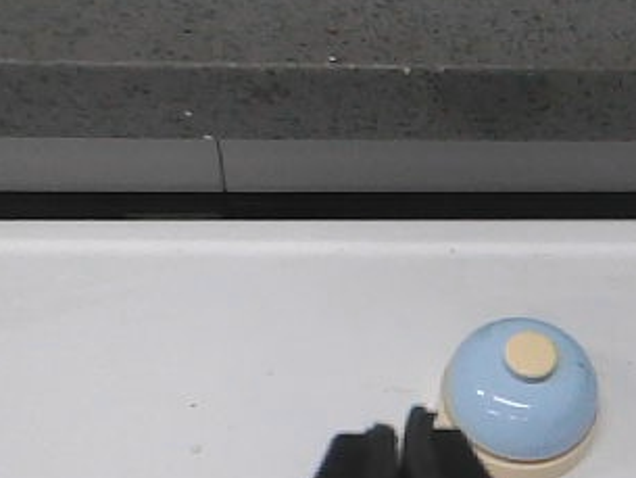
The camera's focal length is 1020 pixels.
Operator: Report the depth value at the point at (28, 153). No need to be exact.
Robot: Depth: 455 mm.
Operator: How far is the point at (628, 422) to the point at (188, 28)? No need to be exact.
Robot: Best guess: 234 mm.
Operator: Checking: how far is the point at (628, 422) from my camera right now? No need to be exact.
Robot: 399 mm from the camera.
